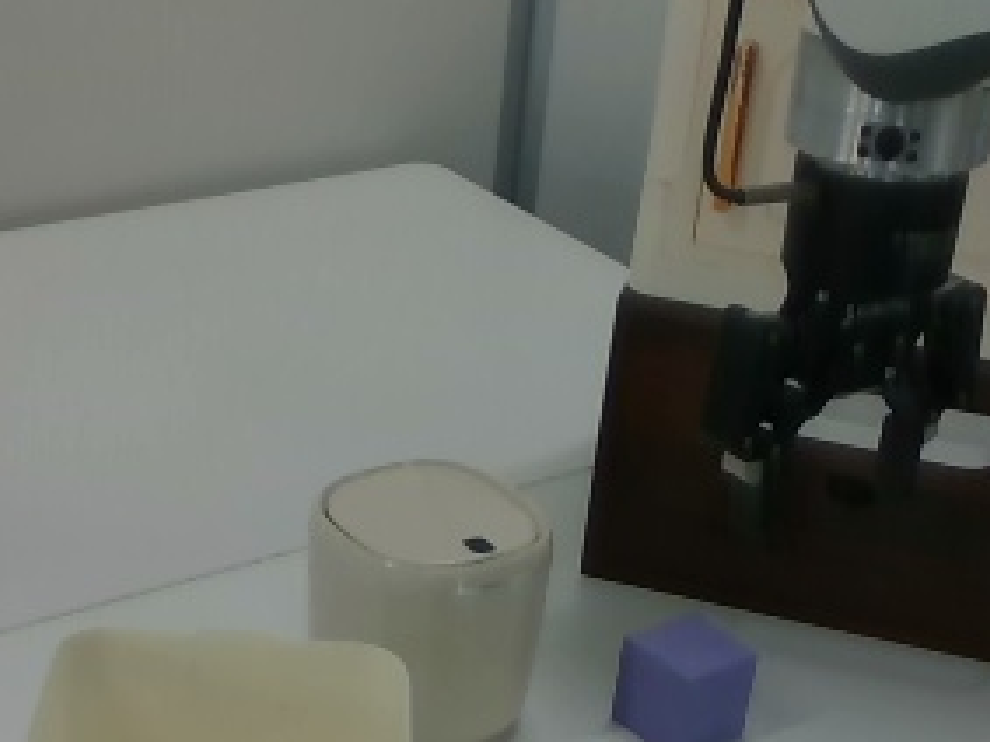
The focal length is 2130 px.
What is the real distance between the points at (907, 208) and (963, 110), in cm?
4.5
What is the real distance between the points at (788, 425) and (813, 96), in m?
0.141
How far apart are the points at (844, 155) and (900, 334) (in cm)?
9.7
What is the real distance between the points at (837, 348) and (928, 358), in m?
0.089
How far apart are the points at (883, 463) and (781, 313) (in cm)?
12.1
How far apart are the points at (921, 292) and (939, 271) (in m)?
0.012
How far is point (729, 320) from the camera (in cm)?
91.9
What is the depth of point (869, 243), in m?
0.898
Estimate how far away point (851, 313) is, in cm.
93.3
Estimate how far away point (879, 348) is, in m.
0.953
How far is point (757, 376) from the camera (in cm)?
91.6
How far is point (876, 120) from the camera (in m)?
0.869
